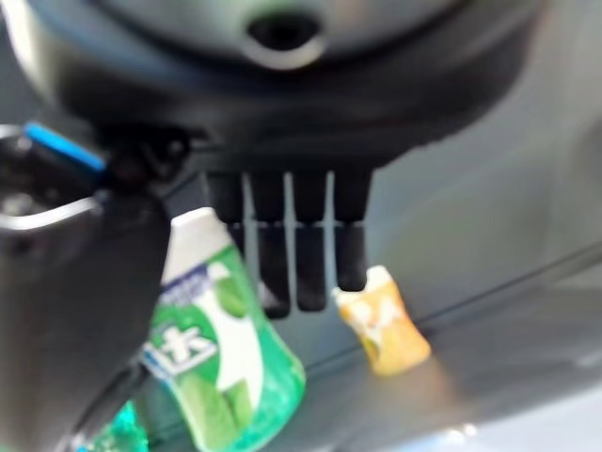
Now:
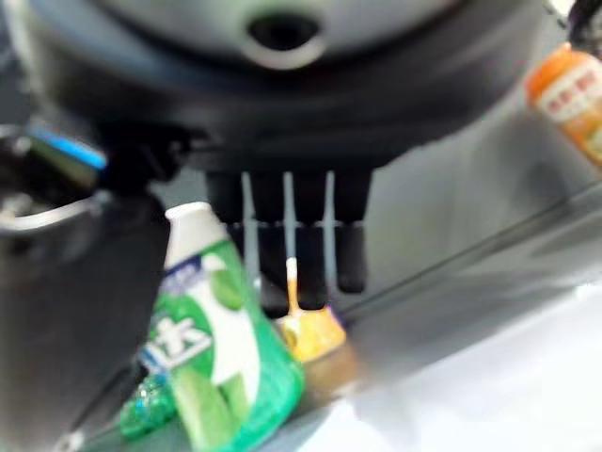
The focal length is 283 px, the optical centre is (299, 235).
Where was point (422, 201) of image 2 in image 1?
[509, 203]
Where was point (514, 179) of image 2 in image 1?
out of view
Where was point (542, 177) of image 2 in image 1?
out of view
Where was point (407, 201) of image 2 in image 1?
[491, 205]
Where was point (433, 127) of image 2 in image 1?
on the gripper
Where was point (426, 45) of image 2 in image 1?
on the gripper
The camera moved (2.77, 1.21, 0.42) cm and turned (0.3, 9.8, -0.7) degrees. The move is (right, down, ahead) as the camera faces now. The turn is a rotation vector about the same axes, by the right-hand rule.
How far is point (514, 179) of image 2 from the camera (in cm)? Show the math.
In image 1: out of view, so can't triangulate
Depth by eye ~ 36.3 cm
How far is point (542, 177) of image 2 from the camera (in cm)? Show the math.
In image 1: out of view, so can't triangulate
Depth by eye ~ 35.7 cm
